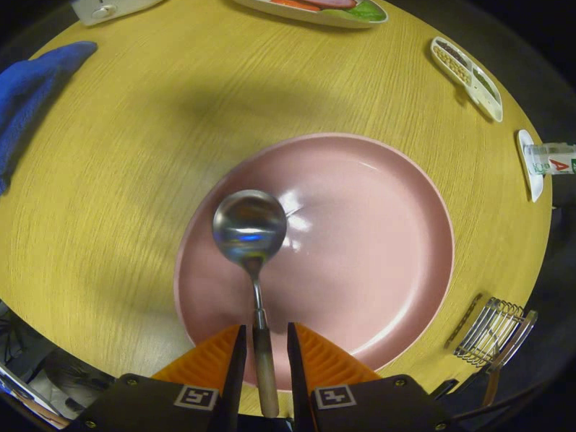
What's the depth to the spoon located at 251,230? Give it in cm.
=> 12.2 cm.
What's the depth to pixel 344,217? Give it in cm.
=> 15.9 cm.
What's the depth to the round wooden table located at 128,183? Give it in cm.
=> 13.6 cm.
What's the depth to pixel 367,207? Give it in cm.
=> 16.1 cm.
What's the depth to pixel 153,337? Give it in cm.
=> 13.8 cm.
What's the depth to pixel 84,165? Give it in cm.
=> 12.6 cm.
